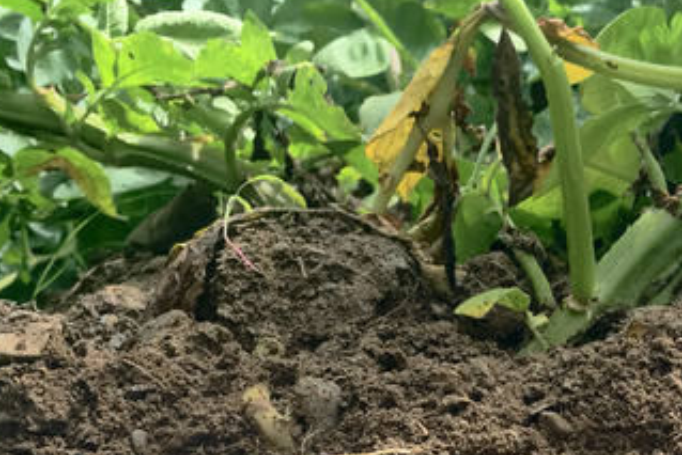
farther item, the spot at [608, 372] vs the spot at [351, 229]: spot at [351, 229]
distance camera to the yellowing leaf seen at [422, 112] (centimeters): 49.6
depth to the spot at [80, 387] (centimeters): 46.4
